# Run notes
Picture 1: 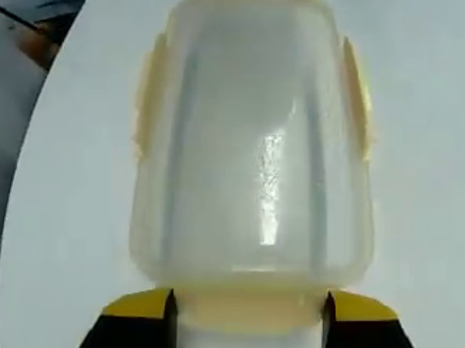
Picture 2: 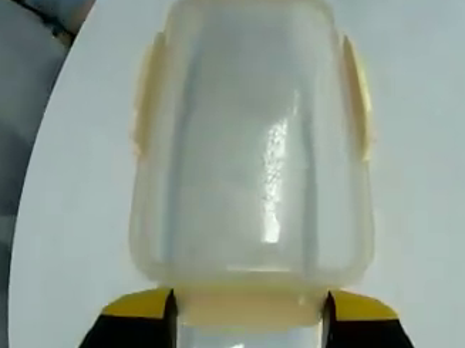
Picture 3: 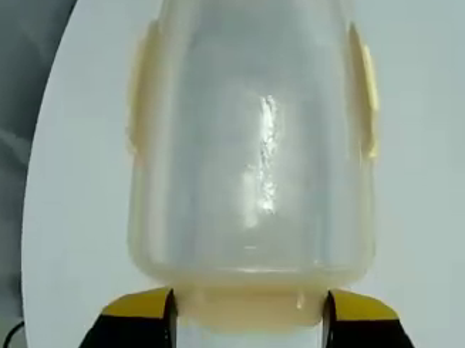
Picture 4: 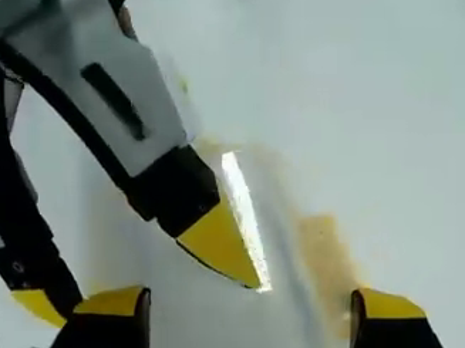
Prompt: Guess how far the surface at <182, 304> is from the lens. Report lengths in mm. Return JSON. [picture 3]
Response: {"result_mm": 112}

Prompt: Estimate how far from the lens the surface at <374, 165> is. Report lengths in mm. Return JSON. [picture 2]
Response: {"result_mm": 236}

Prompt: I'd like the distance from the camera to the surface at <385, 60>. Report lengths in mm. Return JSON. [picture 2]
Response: {"result_mm": 274}

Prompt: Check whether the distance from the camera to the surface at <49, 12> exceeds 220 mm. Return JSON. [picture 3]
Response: {"result": true}

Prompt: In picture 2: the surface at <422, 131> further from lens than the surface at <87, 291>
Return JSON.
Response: {"result": true}

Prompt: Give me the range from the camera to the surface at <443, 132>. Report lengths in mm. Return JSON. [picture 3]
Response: {"result_mm": 237}

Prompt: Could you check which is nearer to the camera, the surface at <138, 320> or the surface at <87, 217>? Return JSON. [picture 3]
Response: {"result": "surface at <138, 320>"}

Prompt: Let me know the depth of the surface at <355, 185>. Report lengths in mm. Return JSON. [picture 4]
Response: {"result_mm": 220}

